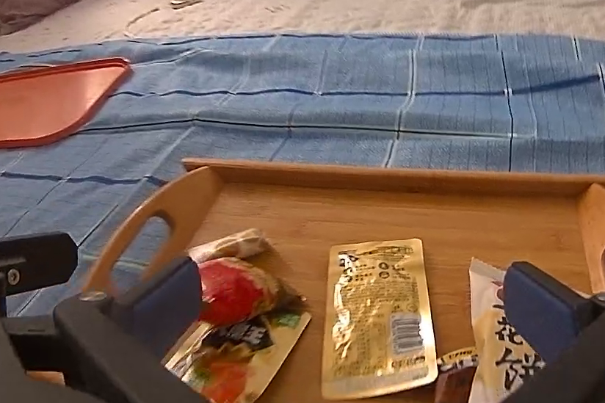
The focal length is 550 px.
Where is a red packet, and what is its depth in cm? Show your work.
Position in the image: (241, 282)
Edge pixels: (247, 262), (247, 320)
Size in pixels = 320 − 262 = 58 px
Physical size ≈ 3.4 cm
Depth = focal length × physical size ÷ size in pixels = 550 × 3.4 ÷ 58 = 32.2 cm
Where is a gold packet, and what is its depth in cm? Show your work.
Position in the image: (377, 318)
Edge pixels: (326, 324), (431, 314)
Size in pixels = √((431 − 326)² + (324 − 314)²) = 105 px
Physical size ≈ 6.4 cm
Depth = focal length × physical size ÷ size in pixels = 550 × 6.4 ÷ 105 = 33.5 cm
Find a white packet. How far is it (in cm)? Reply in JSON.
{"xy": [501, 355], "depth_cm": 24.0}
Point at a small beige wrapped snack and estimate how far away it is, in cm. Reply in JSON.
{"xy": [233, 245], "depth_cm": 36.0}
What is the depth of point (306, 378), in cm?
28.6
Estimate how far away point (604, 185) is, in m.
0.400
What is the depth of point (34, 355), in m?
0.075
